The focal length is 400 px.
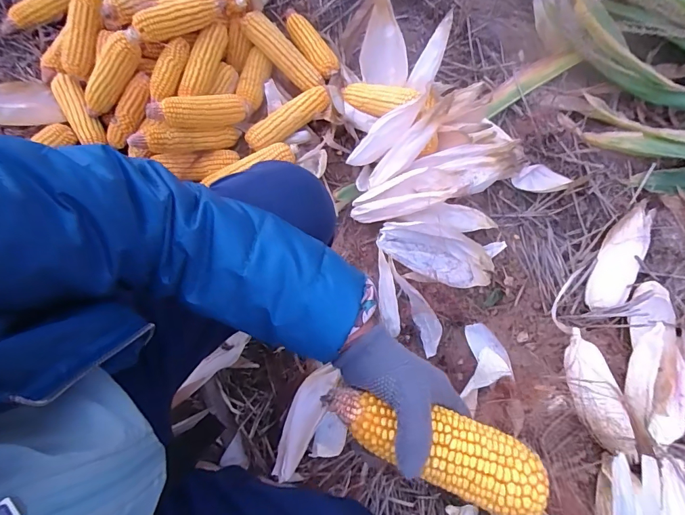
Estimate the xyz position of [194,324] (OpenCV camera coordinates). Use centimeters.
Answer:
(-17.0, 7.7, 45.8)

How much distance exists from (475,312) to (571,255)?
0.710 feet

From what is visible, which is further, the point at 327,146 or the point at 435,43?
the point at 327,146

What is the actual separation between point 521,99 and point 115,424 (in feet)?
2.852

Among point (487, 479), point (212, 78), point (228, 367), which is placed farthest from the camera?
point (212, 78)

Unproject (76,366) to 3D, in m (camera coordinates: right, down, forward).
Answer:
(-0.147, 0.060, 0.220)

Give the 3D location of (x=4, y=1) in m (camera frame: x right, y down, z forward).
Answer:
(-0.771, -0.585, 0.908)

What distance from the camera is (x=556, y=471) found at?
67.2 centimetres

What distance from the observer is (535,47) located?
860 mm

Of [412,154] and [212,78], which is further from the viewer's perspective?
[212,78]

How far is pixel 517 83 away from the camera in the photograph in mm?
809

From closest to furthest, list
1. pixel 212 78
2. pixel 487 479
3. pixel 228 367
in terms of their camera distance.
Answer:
pixel 487 479 → pixel 228 367 → pixel 212 78

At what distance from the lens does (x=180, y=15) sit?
0.778 m

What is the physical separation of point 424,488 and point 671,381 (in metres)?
0.447

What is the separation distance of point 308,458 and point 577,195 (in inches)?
27.11

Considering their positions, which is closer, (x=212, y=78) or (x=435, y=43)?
(x=435, y=43)

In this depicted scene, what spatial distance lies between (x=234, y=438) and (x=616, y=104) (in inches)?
38.84

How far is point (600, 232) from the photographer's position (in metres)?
0.751

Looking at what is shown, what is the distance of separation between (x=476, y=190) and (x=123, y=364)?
2.152 ft

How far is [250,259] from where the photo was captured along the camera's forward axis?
30.5cm

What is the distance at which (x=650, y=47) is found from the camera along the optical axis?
31.92 inches

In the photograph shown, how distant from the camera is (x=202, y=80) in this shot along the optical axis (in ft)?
2.616

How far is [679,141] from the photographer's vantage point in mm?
705
